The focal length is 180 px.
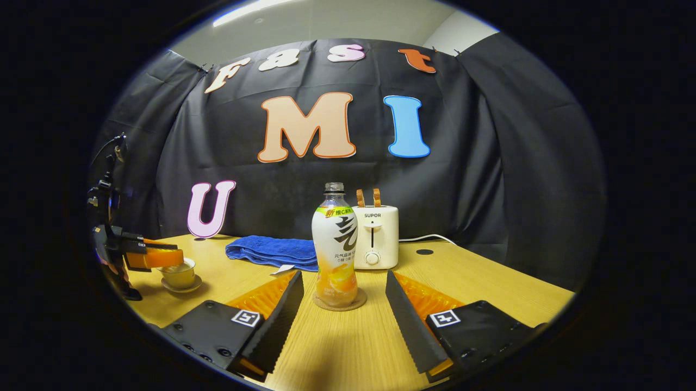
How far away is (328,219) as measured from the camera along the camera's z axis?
22.0cm

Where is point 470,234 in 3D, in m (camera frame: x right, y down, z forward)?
(0.516, 0.165, 0.596)

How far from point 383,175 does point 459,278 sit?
49.6cm

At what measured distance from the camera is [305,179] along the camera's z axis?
667 millimetres

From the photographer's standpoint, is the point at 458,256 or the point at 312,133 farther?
the point at 312,133

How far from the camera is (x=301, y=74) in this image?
611 millimetres

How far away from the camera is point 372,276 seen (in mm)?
375

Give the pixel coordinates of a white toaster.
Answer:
(377, 238)

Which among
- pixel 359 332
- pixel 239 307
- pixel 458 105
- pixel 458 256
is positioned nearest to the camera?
pixel 239 307

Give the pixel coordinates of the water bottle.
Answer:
[337, 247]

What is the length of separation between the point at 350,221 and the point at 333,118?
0.566 meters

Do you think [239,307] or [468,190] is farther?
[468,190]

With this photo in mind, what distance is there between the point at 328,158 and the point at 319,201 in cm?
19.5

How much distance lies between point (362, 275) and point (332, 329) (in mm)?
214

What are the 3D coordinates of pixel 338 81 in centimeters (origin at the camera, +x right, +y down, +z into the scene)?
(-4.5, -60.2, 61.2)

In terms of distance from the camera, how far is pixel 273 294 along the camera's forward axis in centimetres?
10.0

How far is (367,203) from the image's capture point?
678mm

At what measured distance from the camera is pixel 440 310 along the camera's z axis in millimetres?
77

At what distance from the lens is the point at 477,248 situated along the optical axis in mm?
559

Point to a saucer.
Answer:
[180,285]

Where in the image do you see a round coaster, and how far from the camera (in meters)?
[360, 298], 0.267 meters
